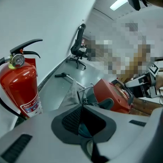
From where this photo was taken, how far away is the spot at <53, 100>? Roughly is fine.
around 47 cm
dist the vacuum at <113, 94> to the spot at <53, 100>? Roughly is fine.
around 52 cm
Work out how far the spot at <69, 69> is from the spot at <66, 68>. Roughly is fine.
around 7 cm
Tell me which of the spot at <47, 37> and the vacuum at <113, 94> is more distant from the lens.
the spot at <47, 37>
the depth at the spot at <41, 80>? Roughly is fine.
around 46 cm
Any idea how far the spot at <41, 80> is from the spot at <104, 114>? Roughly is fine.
around 58 cm
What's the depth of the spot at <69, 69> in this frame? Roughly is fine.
around 119 cm
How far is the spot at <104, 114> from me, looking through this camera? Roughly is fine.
around 7 cm
